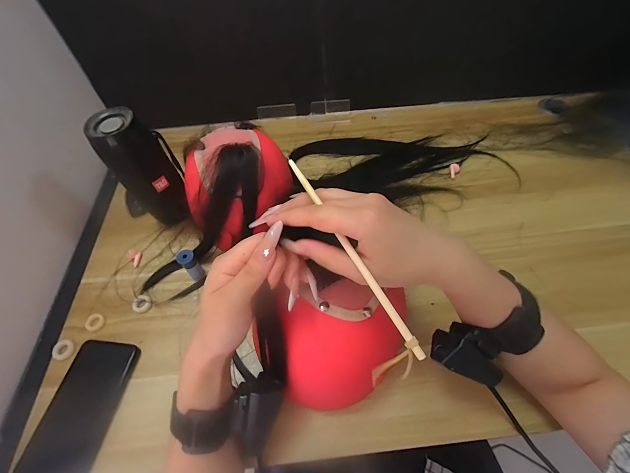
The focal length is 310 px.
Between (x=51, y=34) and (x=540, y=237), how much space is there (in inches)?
31.77

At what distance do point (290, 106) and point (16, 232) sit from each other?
492 millimetres

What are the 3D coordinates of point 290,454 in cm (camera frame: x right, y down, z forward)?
(-2.5, 22.6, 31.8)

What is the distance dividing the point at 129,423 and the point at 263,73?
23.79 inches

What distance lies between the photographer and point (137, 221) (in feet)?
1.679

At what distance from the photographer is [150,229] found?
502 mm

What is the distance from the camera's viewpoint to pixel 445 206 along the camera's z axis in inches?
19.60

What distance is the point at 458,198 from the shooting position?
0.501m

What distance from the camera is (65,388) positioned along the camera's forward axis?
0.363m

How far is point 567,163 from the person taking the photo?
53.6cm

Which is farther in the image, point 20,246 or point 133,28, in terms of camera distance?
point 133,28

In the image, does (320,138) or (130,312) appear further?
(320,138)

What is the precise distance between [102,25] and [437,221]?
0.630m

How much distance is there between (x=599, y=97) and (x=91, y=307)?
0.945 m

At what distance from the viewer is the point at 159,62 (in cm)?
55.9

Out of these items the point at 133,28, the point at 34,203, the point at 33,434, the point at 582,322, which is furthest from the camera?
the point at 133,28

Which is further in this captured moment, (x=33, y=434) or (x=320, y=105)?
(x=320, y=105)

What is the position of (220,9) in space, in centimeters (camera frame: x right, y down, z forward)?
(-17.0, -40.5, 54.7)

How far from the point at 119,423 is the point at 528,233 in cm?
59.1

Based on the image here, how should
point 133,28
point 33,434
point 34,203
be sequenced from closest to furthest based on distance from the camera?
point 33,434 → point 34,203 → point 133,28

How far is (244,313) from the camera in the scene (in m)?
0.239

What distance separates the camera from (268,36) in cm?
57.3

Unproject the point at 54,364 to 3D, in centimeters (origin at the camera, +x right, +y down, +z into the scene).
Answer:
(-32.7, 16.1, 38.4)
